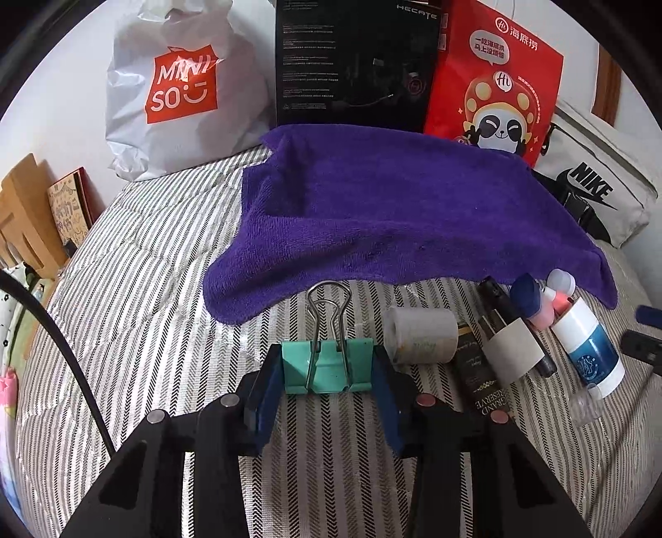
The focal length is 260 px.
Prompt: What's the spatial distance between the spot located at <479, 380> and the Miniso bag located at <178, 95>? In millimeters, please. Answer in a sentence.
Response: That's roughly 343 millimeters.

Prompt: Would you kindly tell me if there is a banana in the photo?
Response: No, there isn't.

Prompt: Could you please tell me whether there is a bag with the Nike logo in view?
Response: Yes, there is.

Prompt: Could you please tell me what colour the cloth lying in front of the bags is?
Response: Purple

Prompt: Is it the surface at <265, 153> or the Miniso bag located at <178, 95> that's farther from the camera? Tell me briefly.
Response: Farther: the surface at <265, 153>

